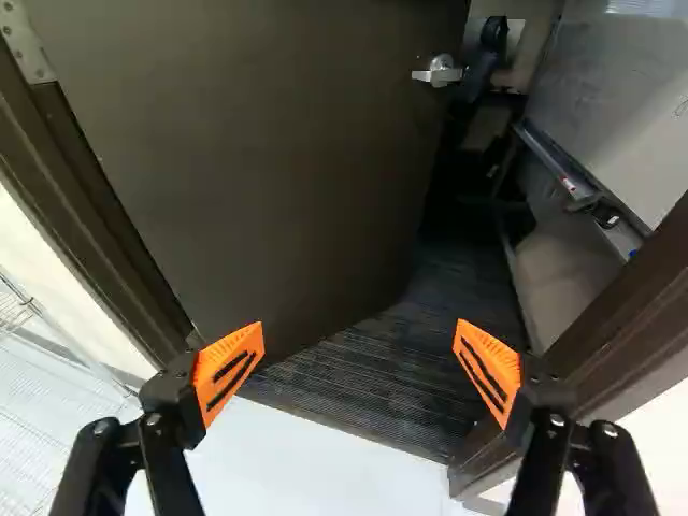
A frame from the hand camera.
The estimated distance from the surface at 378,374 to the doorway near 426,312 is 437 millimetres.
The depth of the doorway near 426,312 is 1356 millimetres.
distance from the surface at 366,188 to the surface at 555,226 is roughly 1189 millimetres
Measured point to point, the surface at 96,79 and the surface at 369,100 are 553 millimetres apart.
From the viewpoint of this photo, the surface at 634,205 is 725 millimetres away.
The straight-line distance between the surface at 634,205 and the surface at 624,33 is 706 millimetres.
